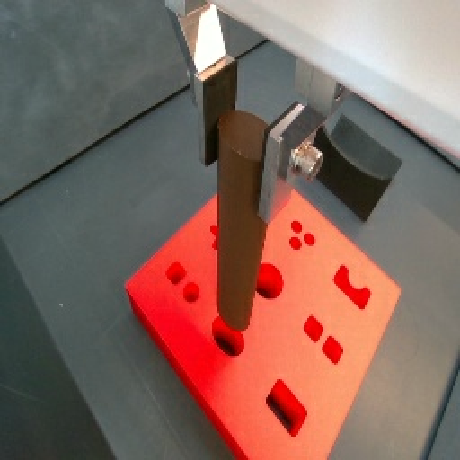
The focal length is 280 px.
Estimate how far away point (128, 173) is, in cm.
43.5
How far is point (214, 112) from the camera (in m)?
0.14
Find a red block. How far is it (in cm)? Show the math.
Position in the image: (189, 333)
Edge pixels: (198, 397), (354, 244)
Apparent span = √((354 - 198)² + (397 - 244)²) = 219 px
Physical span ≈ 23.3 cm
Distance from the camera = focal length · physical span / apparent span = 280 · 23.3 / 219 = 29.8 cm
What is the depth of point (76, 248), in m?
0.37
